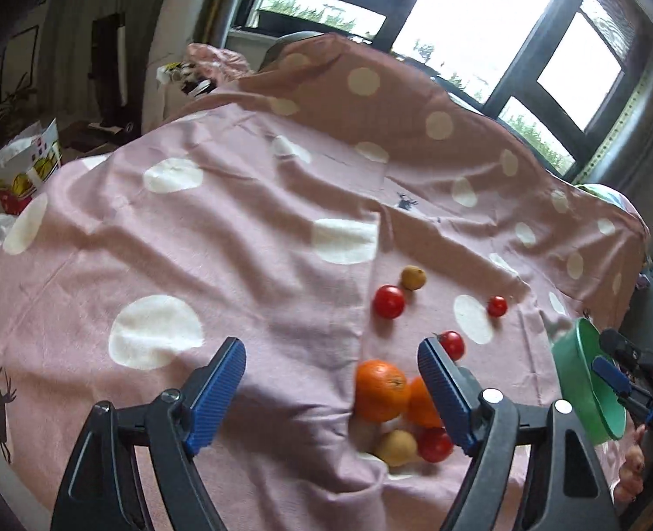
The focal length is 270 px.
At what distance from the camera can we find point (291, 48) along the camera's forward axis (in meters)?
0.432

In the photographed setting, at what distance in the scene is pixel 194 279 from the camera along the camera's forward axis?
0.604 feet

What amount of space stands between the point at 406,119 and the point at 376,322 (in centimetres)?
46.3

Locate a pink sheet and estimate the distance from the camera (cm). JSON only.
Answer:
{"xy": [256, 246], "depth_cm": 22.2}

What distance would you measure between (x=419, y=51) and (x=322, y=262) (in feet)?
4.157

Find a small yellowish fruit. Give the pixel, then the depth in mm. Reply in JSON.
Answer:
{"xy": [413, 276], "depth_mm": 257}

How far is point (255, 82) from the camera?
0.431 m

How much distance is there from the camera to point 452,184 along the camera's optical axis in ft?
1.523

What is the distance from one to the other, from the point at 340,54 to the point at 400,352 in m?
0.581

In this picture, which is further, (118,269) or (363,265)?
(363,265)

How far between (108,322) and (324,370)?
151 millimetres

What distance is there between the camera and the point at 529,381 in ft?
0.739

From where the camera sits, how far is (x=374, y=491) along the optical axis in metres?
0.100

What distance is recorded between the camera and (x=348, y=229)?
0.253 metres

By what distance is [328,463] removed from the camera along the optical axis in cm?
11.0

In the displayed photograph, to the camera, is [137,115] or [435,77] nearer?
[137,115]

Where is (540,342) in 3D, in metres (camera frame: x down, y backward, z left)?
(0.100, -0.257, -0.279)

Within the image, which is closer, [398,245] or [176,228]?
[176,228]

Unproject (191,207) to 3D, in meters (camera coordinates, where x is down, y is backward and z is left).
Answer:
(-0.055, -0.224, 0.127)
